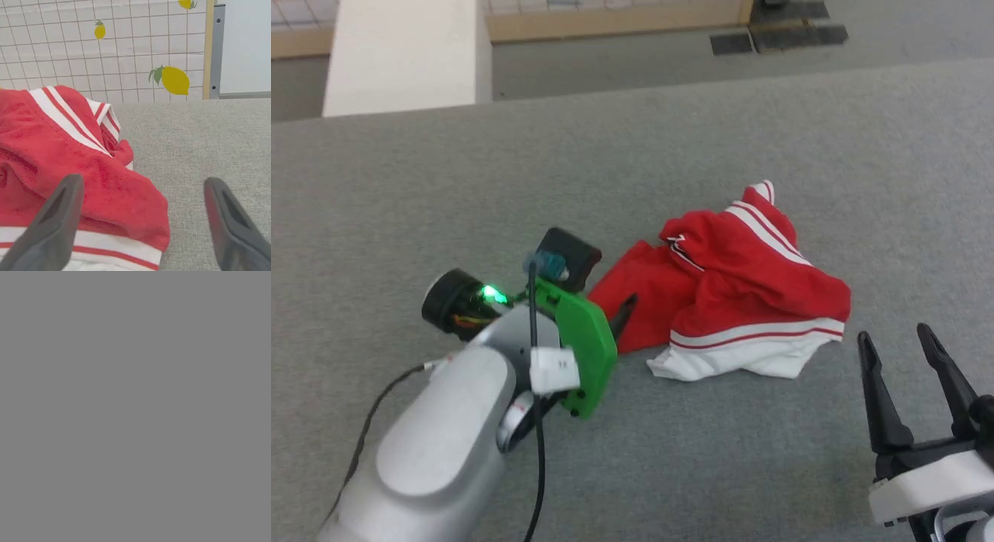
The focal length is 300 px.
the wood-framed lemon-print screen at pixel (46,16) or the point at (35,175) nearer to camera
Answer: point at (35,175)
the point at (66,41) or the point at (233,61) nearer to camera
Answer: point at (66,41)
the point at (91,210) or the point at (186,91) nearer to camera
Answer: point at (91,210)
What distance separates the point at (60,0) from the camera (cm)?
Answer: 82.5
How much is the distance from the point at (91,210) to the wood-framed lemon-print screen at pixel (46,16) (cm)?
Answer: 79.9
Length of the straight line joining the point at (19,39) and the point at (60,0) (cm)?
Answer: 17.0
